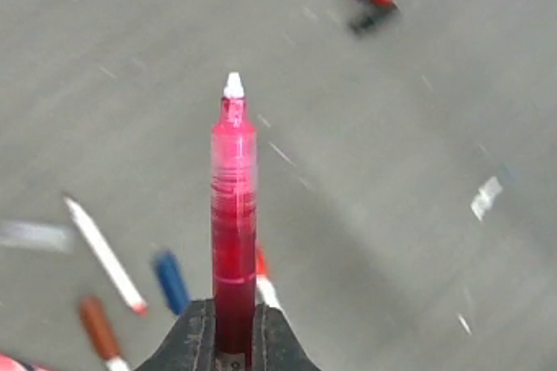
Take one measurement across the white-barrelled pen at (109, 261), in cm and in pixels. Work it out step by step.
Actual span ~ 8.8 cm
Edge pixels: (66, 195), (143, 313)
Apparent span = sqrt((143 - 66)**2 + (313 - 195)**2) = 141 px
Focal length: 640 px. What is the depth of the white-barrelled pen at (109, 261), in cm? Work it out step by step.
Distance from the camera = focal length * actual span / apparent span = 640 * 8.8 / 141 = 39.9 cm
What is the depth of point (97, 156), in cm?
41.2
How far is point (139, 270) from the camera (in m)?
0.406
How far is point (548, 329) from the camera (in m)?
0.447
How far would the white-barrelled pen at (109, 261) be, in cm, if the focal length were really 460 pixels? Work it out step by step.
Distance from the camera = focal length * actual span / apparent span = 460 * 8.8 / 141 = 28.7 cm
